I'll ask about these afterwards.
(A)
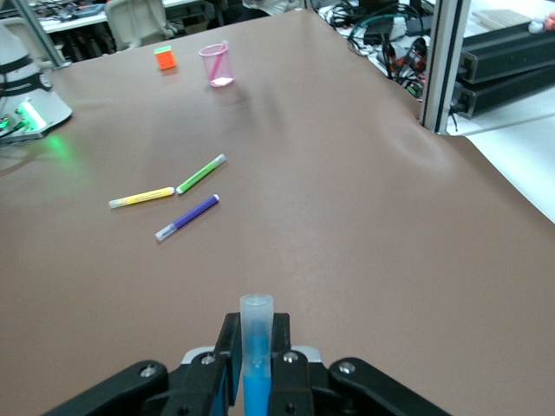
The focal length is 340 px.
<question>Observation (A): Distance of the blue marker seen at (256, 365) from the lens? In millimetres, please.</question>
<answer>146 mm</answer>
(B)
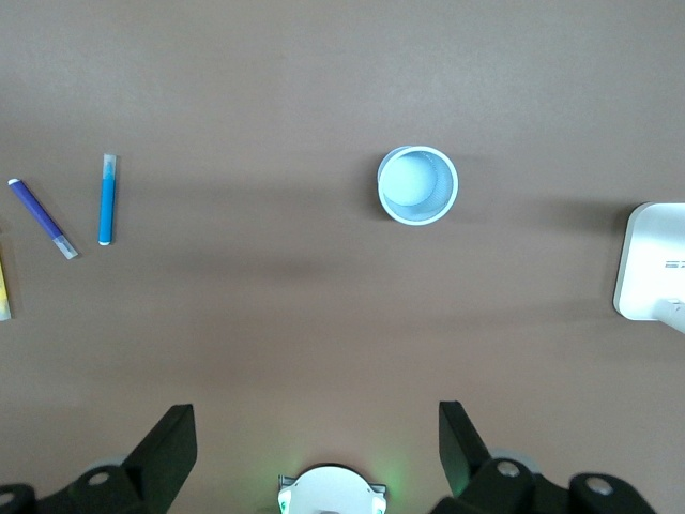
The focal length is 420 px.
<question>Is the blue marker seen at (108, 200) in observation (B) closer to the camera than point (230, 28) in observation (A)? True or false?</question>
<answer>True</answer>
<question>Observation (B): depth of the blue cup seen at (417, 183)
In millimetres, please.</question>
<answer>555 mm</answer>
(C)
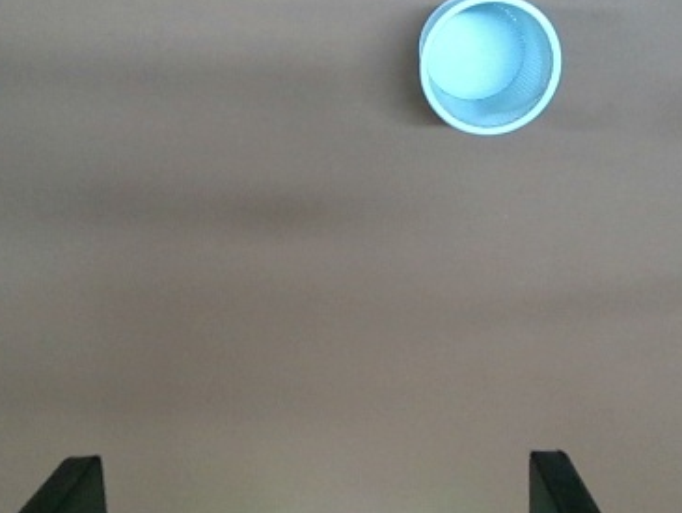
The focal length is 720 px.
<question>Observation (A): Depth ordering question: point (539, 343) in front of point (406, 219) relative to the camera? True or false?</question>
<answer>True</answer>
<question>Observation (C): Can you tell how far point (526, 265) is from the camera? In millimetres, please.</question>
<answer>599 mm</answer>
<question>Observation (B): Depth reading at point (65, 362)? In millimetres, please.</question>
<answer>677 mm</answer>
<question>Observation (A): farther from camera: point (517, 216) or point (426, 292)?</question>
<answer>Point (517, 216)</answer>
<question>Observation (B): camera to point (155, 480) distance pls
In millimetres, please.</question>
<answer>118 mm</answer>
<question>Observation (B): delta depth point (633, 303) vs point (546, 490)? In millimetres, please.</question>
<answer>478 mm</answer>
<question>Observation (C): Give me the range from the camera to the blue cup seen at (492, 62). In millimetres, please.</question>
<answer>533 mm</answer>
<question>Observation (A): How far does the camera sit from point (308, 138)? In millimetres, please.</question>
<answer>745 mm</answer>
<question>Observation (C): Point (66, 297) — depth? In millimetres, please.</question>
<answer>647 mm</answer>
